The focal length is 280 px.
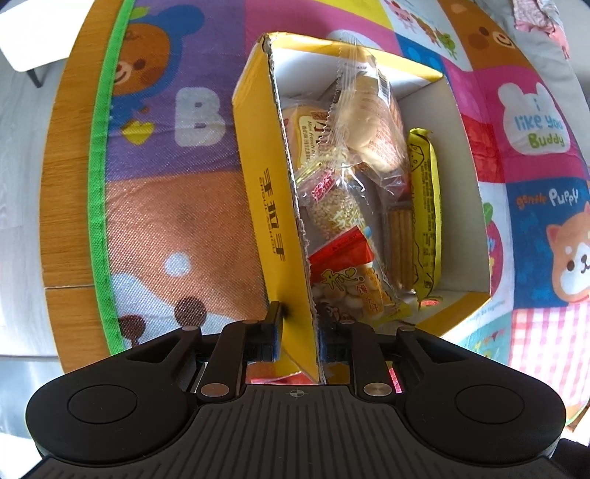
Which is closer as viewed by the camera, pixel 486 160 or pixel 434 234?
pixel 434 234

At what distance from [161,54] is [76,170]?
0.11 m

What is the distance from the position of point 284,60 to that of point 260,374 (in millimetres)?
207

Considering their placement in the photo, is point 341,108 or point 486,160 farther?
point 486,160

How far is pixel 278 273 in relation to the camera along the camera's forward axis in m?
0.14

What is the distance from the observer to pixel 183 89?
0.537 ft

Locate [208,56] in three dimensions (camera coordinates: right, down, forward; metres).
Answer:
(-0.067, -0.144, 0.169)

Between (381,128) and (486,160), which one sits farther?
(486,160)

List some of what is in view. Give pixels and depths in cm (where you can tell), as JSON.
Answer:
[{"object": "wooden table", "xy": [64, 184], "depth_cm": 13.3}, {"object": "yellow cardboard box", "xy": [257, 192], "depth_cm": 15.1}, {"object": "yellow wafer pack", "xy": [425, 206], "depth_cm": 19.1}, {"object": "colourful mat", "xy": [166, 206], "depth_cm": 16.2}, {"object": "red-topped biscuit bag", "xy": [346, 272], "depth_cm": 16.7}, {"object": "pale cloth", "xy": [542, 22]}]

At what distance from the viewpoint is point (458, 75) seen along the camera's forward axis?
30.7 centimetres

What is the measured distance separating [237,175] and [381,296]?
124 millimetres

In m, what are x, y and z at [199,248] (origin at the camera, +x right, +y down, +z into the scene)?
(-0.061, 0.003, 0.170)

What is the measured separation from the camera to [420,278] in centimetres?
20.2

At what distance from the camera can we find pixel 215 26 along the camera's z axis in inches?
6.68

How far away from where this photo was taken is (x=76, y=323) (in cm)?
13.6

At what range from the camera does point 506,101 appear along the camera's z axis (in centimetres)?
29.3

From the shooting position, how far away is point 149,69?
15.2 centimetres

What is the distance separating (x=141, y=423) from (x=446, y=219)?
0.772ft
